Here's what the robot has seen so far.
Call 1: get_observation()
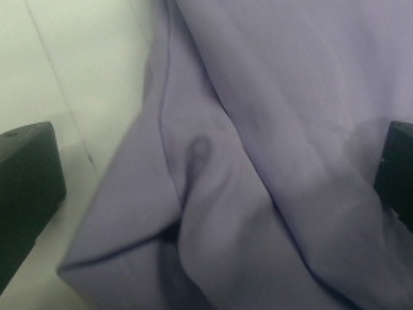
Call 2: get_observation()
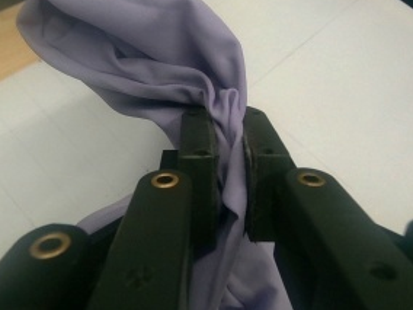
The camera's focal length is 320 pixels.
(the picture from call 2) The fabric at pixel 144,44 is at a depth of 4.5 inches.
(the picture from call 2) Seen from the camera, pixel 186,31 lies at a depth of 4.4 inches.
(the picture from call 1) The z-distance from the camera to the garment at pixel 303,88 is 3.4 inches.
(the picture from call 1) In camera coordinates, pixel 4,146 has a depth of 2.6 inches.
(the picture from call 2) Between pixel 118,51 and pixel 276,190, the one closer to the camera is pixel 276,190.
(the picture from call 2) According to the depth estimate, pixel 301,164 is 11.2 inches from the camera.
